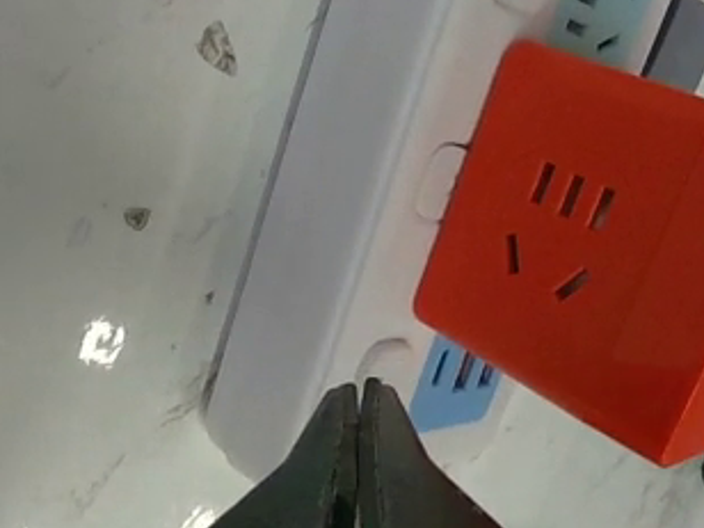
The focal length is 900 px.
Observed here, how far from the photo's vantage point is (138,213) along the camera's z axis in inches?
6.45

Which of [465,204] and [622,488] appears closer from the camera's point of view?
[465,204]

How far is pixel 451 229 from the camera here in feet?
0.577

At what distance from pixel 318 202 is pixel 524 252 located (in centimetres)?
4.1

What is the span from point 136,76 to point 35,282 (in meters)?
0.039

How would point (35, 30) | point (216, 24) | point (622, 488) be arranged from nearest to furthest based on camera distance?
point (35, 30)
point (216, 24)
point (622, 488)

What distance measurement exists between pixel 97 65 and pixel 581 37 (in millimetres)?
98

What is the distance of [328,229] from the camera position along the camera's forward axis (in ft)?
0.574

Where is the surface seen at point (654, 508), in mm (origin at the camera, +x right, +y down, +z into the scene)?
(164, 132, 476)

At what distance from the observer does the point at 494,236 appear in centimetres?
16.9

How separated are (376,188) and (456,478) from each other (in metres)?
0.158

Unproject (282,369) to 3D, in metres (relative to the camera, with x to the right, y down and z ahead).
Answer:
(-0.014, 0.021, 0.182)

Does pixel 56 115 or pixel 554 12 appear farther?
pixel 554 12

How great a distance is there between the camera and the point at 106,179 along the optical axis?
156mm

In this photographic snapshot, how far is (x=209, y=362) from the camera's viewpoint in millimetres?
193

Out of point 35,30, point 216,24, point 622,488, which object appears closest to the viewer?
point 35,30

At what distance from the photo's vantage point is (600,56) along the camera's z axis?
7.58 inches

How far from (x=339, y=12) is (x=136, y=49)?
42 mm

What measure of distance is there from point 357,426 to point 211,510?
0.106m

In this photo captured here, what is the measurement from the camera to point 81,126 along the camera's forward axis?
0.489ft

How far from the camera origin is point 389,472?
0.102 metres

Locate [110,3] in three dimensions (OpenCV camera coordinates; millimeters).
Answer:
(-38, -41, 144)

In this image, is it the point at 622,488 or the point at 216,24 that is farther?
the point at 622,488
